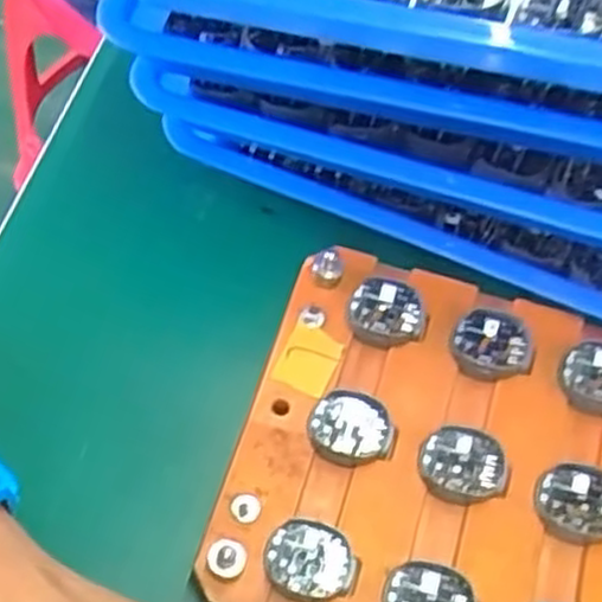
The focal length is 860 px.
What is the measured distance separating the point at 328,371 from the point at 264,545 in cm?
7.0

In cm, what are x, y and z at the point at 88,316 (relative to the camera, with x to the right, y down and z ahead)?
(-10.3, 0.8, 40.5)

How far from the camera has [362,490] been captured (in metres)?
0.293

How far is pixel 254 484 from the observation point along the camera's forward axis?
29.0 centimetres

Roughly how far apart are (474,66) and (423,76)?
0.69 inches

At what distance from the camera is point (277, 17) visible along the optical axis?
27.3cm

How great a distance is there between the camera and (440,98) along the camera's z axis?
0.292 meters

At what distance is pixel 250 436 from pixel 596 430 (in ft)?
0.402

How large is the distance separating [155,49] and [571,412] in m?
0.196

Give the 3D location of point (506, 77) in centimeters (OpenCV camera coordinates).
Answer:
(6.4, -7.0, 28.7)

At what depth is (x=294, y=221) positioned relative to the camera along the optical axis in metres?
0.366

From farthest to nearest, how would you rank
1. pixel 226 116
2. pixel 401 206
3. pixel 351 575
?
pixel 401 206 > pixel 226 116 > pixel 351 575

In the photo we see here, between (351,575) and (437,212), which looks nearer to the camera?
(351,575)

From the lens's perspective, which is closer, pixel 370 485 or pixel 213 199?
pixel 370 485

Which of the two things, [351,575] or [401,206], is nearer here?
[351,575]

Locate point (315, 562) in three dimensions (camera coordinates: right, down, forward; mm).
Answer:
(5, 85, 276)

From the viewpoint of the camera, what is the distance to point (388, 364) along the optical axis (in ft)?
1.045

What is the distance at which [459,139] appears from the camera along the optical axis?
1.077 feet

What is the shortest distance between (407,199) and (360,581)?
0.487 ft

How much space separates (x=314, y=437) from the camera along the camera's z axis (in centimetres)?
29.9

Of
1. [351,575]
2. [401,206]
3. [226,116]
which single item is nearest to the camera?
[351,575]

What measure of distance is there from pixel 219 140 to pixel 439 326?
0.373 ft

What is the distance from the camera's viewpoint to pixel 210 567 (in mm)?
268
